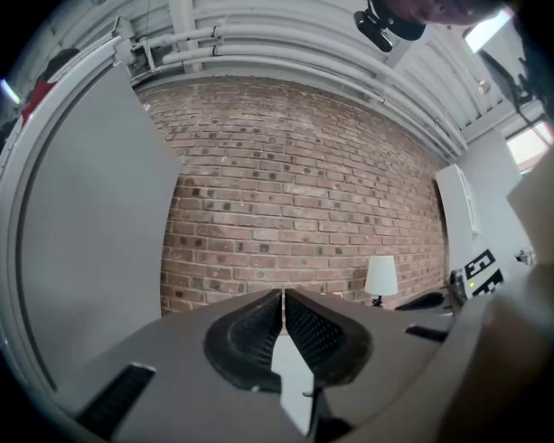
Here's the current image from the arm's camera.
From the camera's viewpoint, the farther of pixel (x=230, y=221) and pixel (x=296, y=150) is pixel (x=296, y=150).
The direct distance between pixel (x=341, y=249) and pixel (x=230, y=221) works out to 54 centimeters.
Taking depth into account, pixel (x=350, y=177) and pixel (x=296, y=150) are 35 centimeters apart.
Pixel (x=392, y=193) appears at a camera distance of 75 centimeters.
